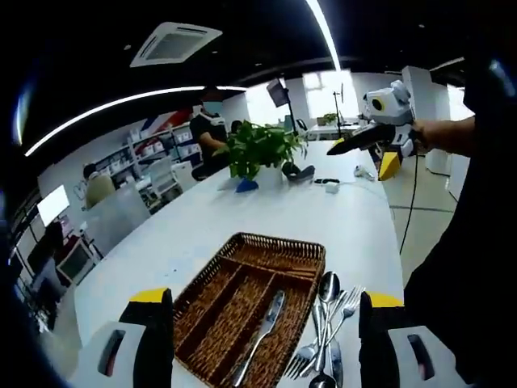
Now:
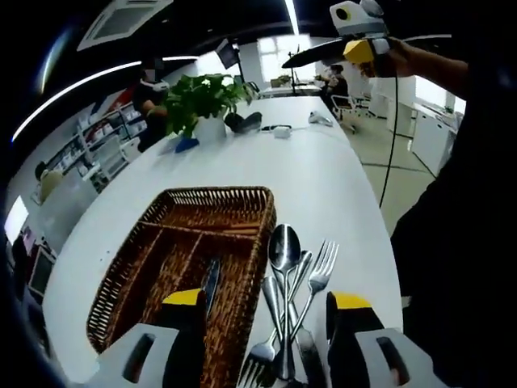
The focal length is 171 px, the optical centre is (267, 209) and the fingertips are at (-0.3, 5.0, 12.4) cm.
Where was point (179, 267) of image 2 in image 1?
[251, 294]
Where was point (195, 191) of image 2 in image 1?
[266, 238]
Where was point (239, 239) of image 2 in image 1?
[302, 280]
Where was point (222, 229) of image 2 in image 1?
[285, 270]
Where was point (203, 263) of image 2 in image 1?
[270, 293]
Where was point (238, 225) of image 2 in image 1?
[298, 268]
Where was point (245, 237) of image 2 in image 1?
[306, 278]
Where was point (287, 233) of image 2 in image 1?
[333, 277]
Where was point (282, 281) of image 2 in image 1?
[325, 308]
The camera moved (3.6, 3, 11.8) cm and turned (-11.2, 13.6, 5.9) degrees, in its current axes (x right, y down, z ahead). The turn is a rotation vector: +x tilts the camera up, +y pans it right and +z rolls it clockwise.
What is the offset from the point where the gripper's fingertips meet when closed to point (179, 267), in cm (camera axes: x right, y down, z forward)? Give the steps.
Same point in image 1: (251, 294)
Lens distortion: too large to triangulate
Depth by eye ≈ 22.8 cm
Right of the camera ≈ -13.7 cm
Down from the camera ≈ 9.0 cm
From the fingertips = (right, down, depth) - fingertips = (-13.7, 9.0, 22.8) - (-0.3, 5.0, 12.4) = (-13.4, 4.0, 10.4) cm
Between the fingers? no
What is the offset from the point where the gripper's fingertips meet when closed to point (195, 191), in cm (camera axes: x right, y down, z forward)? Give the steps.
Same point in image 1: (266, 238)
Lens distortion: too large to triangulate
Depth by eye ≈ 30.5 cm
Right of the camera ≈ -13.8 cm
Down from the camera ≈ -3.5 cm
From the fingertips = (right, down, depth) - fingertips = (-13.8, -3.5, 30.5) - (-0.3, 5.0, 12.4) = (-13.5, -8.5, 18.1) cm
Between the fingers? no
